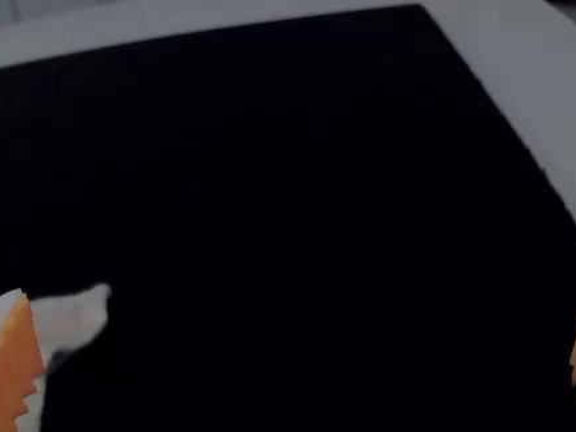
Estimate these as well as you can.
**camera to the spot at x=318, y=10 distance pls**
About 0.926m

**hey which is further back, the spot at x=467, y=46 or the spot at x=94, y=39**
The spot at x=94, y=39

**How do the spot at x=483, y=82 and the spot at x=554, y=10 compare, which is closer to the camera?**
The spot at x=483, y=82

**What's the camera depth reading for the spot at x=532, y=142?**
About 0.582m

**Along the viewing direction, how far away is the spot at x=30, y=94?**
About 0.756m

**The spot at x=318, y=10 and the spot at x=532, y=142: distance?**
About 0.433m

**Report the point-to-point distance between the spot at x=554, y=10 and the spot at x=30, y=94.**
About 0.646m

